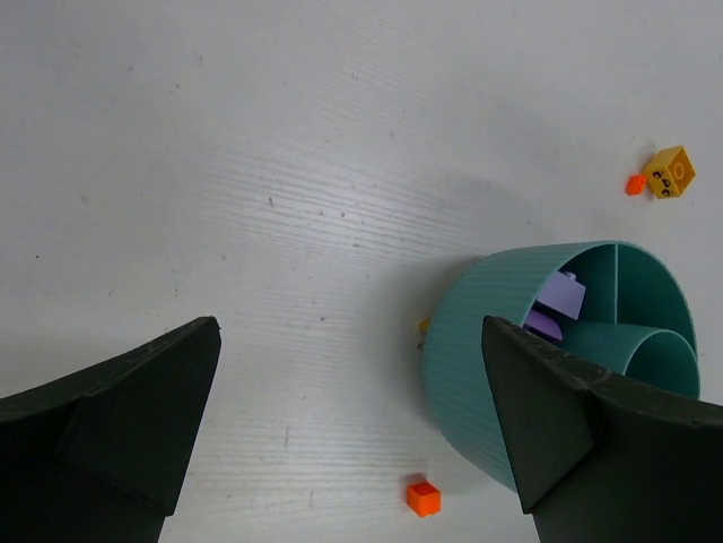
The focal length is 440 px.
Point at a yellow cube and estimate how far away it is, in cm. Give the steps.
Location: (669, 172)
Endpoints: (659, 151), (681, 194)
Apparent span = sqrt((681 - 659)^2 + (194 - 151)^2) = 48 px
Actual span ≈ 4.1 cm
Distance = focal length * actual span / apparent span = 440 * 4.1 / 48 = 37.6 cm
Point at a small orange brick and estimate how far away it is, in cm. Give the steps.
Location: (423, 497)
Endpoints: (407, 499), (441, 499)
Apparent span = 441 - 407 = 34 px
Actual span ≈ 2.1 cm
Distance = focal length * actual span / apparent span = 440 * 2.1 / 34 = 27.2 cm
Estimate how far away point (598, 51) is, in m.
0.358
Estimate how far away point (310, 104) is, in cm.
25.5
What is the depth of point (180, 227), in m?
0.227
